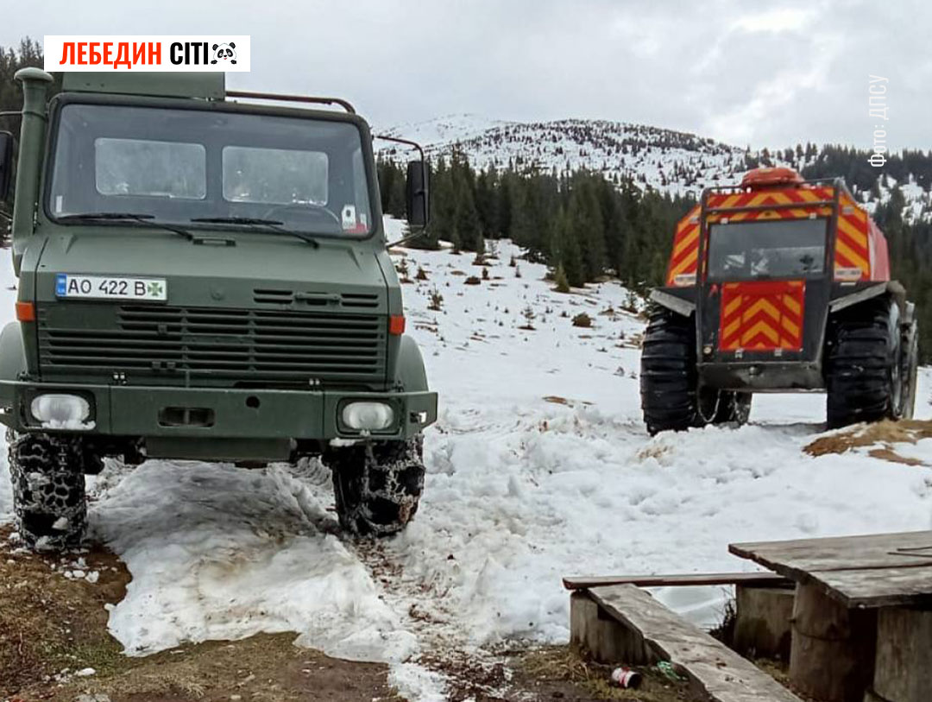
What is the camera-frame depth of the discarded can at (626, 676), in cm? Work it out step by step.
Edges: (611, 673), (640, 683)
Physical span across the view ≈ 10.7 cm
Span in the image = √((640 - 611)² + (683 - 673)²) = 31 px
Focal length ≈ 970 px
Distance from the camera = focal length · physical span / span in the image = 970 · 10.7 / 31 = 334.8 cm
